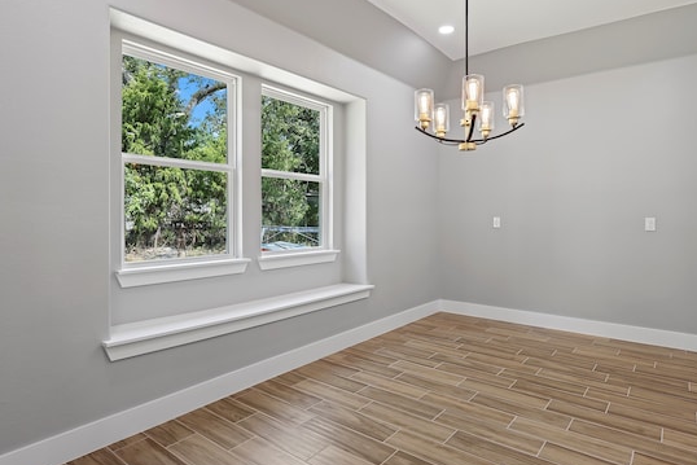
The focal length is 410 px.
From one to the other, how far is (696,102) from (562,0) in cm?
159

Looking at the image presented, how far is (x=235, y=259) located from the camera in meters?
3.25

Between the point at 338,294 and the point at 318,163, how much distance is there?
132cm

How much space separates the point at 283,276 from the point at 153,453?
5.51ft

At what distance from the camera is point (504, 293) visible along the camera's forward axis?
475 centimetres

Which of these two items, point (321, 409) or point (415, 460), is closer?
point (415, 460)

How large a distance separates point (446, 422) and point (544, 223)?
281 cm

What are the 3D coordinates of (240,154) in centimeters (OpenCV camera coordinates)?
(-84, -62, 327)

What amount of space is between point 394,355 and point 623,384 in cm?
177

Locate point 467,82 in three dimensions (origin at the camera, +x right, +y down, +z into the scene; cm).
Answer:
(71, -90, 239)

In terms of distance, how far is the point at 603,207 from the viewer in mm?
4052

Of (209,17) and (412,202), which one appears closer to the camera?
(209,17)

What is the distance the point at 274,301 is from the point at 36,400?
63.7 inches

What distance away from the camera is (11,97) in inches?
77.6

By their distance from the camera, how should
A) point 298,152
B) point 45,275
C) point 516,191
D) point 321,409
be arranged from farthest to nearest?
point 516,191
point 298,152
point 321,409
point 45,275

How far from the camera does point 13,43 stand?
77.6 inches

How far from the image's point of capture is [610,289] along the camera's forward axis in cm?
403

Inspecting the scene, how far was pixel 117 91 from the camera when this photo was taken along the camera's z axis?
8.53 ft

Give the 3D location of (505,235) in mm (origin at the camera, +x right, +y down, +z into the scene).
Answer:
(1849, 28, 4711)

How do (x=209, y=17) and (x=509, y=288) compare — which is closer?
(x=209, y=17)

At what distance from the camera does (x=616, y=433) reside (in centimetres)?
228

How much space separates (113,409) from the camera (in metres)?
2.35

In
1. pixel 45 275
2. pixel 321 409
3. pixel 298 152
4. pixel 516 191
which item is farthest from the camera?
pixel 516 191
